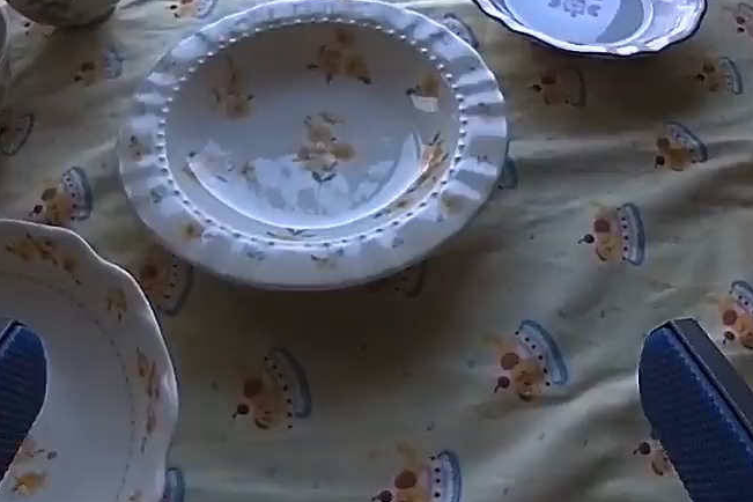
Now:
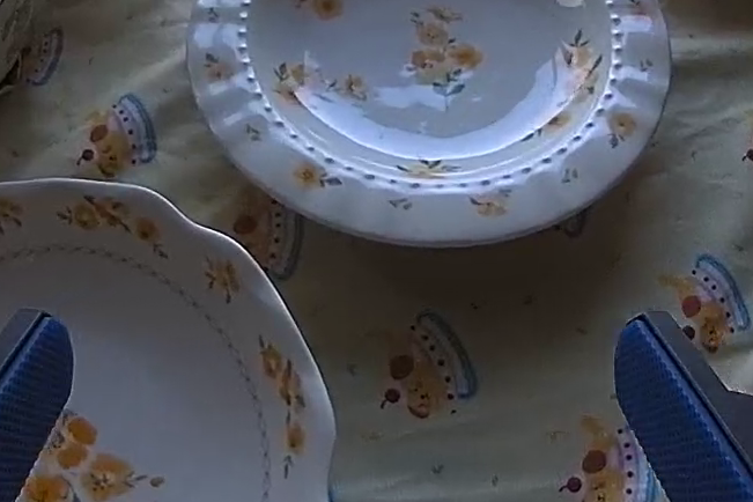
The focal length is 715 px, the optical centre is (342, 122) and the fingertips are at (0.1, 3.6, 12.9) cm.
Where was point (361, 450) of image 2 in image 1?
[211, 448]
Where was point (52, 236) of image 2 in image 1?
[0, 264]
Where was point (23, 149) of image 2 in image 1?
out of view
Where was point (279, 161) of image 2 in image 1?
[171, 219]
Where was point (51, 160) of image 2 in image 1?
[11, 211]
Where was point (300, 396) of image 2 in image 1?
[158, 390]
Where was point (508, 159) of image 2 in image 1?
[352, 229]
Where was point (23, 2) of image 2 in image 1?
out of view
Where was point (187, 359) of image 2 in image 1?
[88, 364]
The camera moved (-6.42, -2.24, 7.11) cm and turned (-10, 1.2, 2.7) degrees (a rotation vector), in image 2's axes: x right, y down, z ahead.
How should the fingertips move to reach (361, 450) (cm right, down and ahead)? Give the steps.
In image 1: (211, 448)
Lens distortion: too large to triangulate
Depth ~ 23.3 cm
Right of the camera ~ 0.7 cm
Down from the camera ~ 11.6 cm
From the fingertips = (right, down, depth) - fingertips = (0.7, 11.6, 23.3) - (0.1, 3.6, 12.9) = (0.6, 8.0, 10.4) cm
Between the fingers? no
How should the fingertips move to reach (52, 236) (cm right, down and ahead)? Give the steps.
In image 1: (0, 264)
Lens distortion: too large to triangulate
Depth ~ 26.1 cm
Right of the camera ~ -11.3 cm
Down from the camera ~ 4.5 cm
From the fingertips = (right, down, depth) - fingertips = (-11.3, 4.5, 26.1) - (0.1, 3.6, 12.9) = (-11.4, 0.9, 13.2) cm
Between the fingers? no
